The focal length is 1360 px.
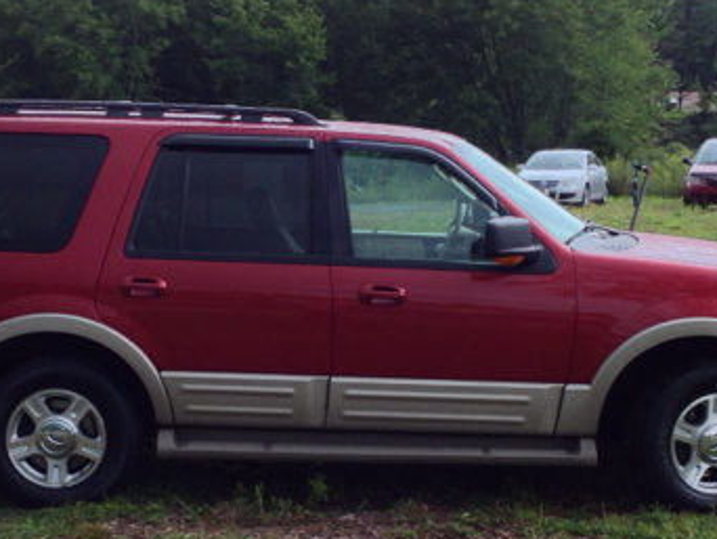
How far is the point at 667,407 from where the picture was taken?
20.2 ft

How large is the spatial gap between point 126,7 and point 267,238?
53897mm

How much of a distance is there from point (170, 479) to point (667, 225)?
18.8 m

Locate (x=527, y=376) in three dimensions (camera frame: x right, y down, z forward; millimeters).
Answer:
(766, 486, 6175)

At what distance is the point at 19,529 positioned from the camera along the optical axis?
5.94 m

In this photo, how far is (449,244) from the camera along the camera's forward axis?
6313mm

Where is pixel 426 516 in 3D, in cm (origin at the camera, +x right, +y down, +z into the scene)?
(32, 114, 625)

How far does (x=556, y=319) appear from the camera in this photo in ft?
20.2

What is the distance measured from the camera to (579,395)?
6.17m

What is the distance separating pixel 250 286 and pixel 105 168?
895 mm

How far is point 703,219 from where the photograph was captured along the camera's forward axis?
26880mm

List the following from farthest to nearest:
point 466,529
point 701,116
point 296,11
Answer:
1. point 701,116
2. point 296,11
3. point 466,529

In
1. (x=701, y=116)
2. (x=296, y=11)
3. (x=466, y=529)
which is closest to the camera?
(x=466, y=529)

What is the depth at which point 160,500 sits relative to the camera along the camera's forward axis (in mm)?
6478

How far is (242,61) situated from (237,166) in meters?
52.2

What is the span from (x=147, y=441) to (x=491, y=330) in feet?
5.88

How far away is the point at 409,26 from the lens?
58082 millimetres

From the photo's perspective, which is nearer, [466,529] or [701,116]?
[466,529]

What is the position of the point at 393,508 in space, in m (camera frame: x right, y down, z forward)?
(0.16, 1.13, 6.41)

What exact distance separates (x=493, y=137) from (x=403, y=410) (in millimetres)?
52915

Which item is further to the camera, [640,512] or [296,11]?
[296,11]

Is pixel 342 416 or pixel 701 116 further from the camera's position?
pixel 701 116

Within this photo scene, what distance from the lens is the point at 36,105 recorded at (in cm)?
667
